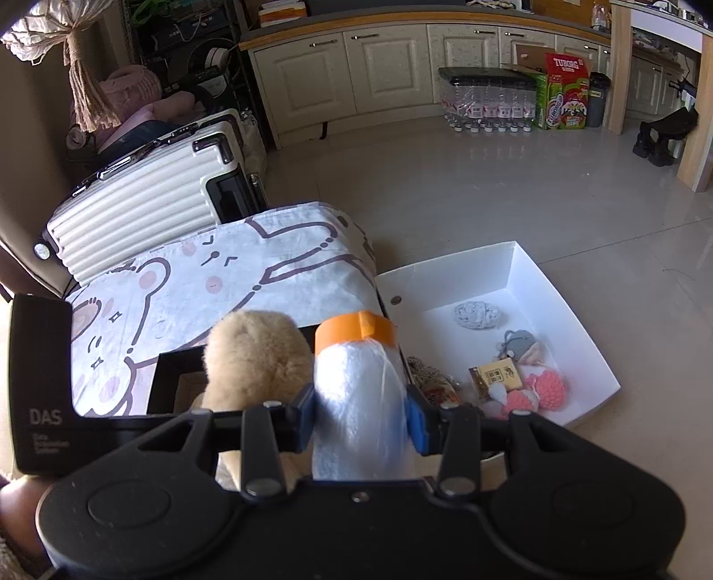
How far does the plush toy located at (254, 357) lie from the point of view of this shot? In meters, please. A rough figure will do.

0.21 meters

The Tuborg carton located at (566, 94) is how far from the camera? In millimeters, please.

1011 millimeters

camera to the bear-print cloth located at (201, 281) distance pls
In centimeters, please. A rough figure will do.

49 centimeters

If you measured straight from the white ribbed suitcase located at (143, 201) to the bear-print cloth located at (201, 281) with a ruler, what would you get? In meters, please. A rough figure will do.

0.22 meters

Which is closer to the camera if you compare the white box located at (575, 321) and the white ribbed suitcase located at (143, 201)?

the white box

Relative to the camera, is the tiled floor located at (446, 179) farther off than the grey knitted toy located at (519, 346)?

yes

